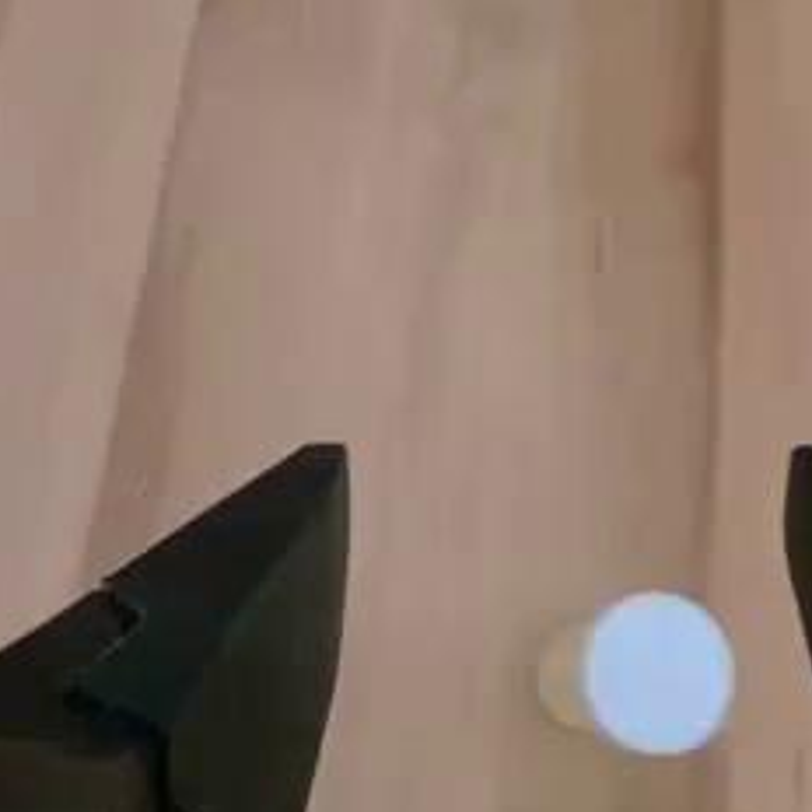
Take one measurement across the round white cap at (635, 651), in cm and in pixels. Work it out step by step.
Actual size ~ 2.6 cm
Edge pixels: (635, 593), (635, 754)
Size in pixels = 754 - 593 = 161 px
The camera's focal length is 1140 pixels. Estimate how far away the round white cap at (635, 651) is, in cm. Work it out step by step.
Depth = focal length * actual size / size in pixels = 1140 * 2.6 / 161 = 18.4 cm
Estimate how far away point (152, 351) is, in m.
0.262
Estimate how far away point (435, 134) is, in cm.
29.1
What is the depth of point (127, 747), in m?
0.056
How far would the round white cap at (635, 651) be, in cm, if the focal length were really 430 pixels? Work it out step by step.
Depth = focal length * actual size / size in pixels = 430 * 2.6 / 161 = 6.9 cm
